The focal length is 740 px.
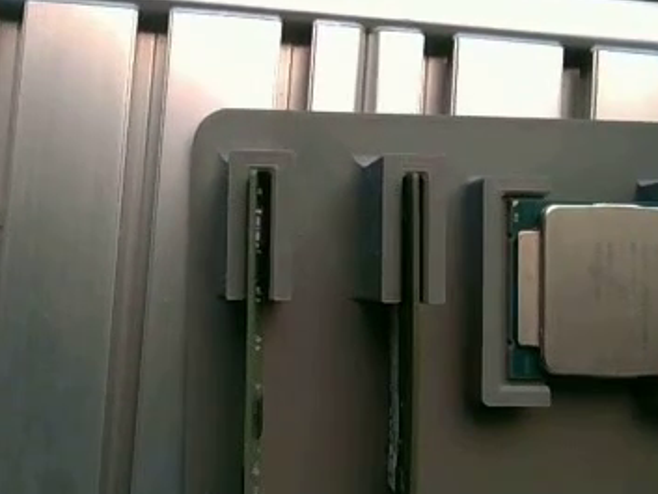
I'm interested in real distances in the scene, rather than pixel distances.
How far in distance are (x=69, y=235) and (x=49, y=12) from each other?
62 millimetres

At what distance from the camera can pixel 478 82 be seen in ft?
0.69

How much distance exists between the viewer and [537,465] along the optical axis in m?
0.20

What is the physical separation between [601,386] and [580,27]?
0.329 ft

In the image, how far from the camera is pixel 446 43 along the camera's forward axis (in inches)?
8.36

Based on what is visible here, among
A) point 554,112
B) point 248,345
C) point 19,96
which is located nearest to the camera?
point 248,345

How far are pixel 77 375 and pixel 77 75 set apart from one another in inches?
3.21

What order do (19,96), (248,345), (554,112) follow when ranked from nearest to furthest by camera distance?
(248,345)
(19,96)
(554,112)

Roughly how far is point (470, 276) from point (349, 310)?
3.3 cm

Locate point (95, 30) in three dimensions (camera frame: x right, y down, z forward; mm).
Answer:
(-64, -60, 194)

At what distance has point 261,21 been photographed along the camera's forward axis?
0.20 meters

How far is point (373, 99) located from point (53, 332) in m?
0.11

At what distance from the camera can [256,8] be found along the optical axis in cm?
20.2

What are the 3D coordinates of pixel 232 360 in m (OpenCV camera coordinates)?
(-0.026, 0.030, 0.193)

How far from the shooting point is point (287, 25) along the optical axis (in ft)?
0.67

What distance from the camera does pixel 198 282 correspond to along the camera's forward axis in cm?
19.3

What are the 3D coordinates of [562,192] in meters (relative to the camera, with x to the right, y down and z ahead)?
(0.062, -0.015, 0.206)

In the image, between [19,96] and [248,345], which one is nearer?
[248,345]

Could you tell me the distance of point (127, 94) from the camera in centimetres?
19.5

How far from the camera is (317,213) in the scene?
196 millimetres

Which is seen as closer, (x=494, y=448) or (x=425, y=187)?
(x=425, y=187)

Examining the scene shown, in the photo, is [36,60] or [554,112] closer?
[36,60]
